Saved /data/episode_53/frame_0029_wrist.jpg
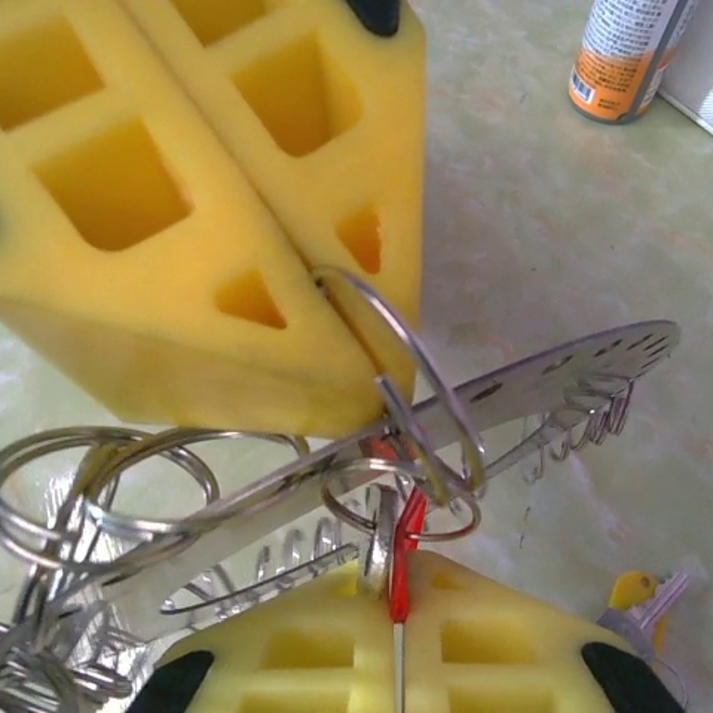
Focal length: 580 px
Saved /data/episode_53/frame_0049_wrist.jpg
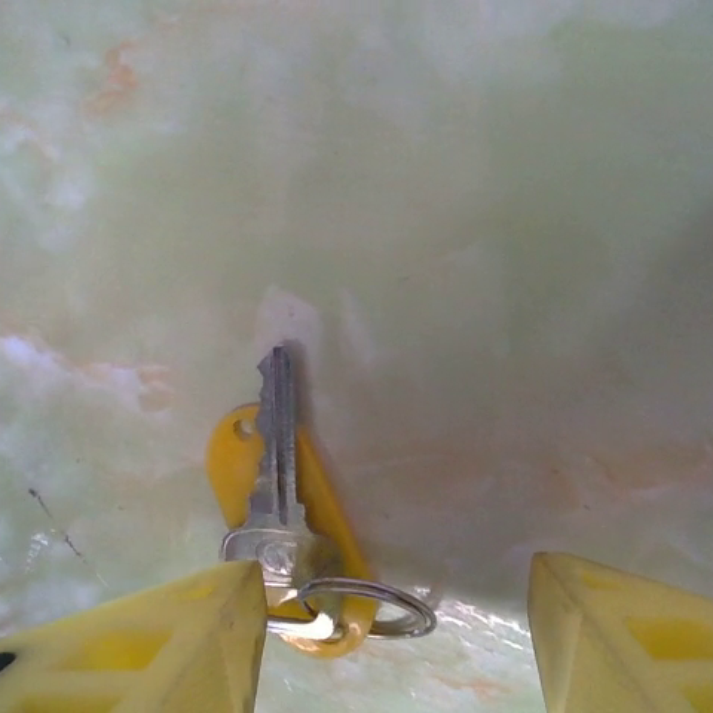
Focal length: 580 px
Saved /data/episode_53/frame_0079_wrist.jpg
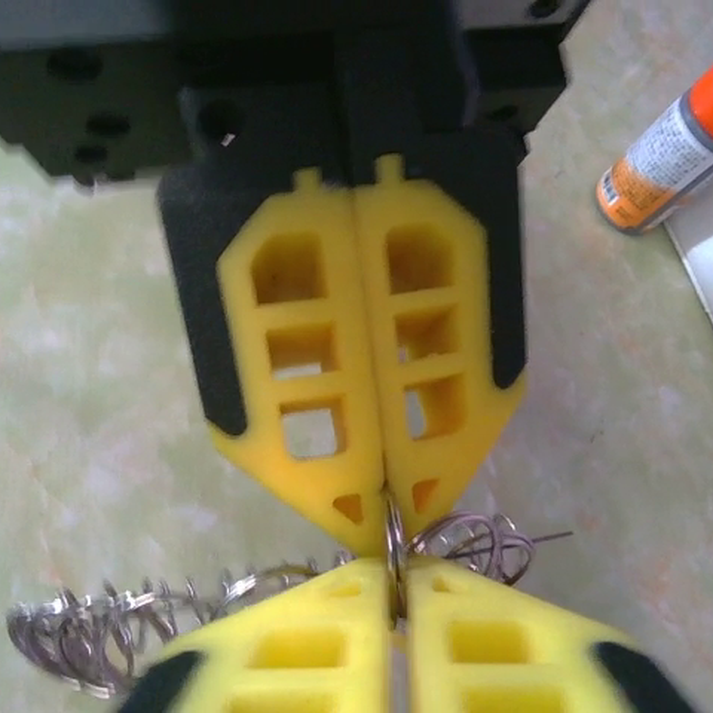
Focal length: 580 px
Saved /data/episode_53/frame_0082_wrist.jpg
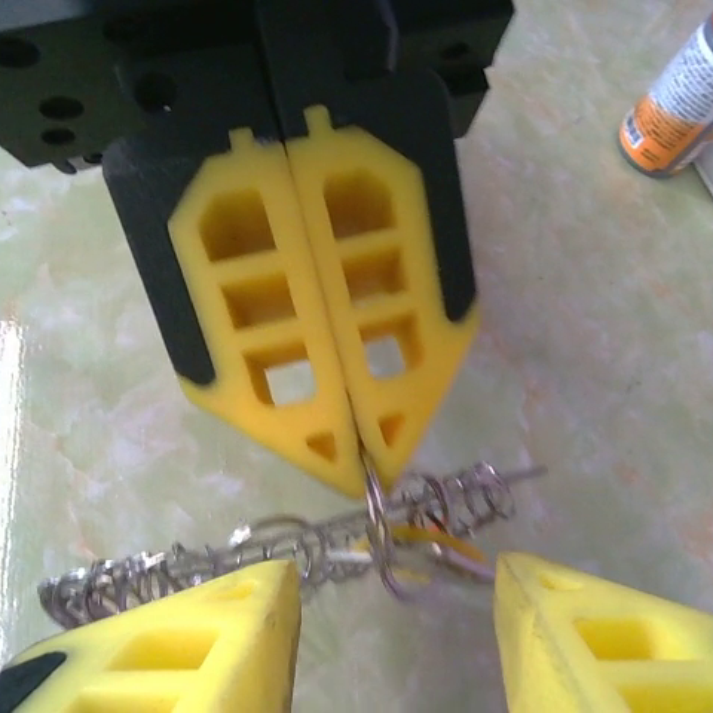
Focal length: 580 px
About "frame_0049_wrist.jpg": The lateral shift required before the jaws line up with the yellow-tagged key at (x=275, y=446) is 1 inch left.
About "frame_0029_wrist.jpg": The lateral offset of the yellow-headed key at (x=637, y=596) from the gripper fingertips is 4 inches right.
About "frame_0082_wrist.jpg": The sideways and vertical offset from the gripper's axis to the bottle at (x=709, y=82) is 7 inches right and 3 inches up.
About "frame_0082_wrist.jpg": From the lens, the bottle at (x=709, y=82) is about 13 inches away.
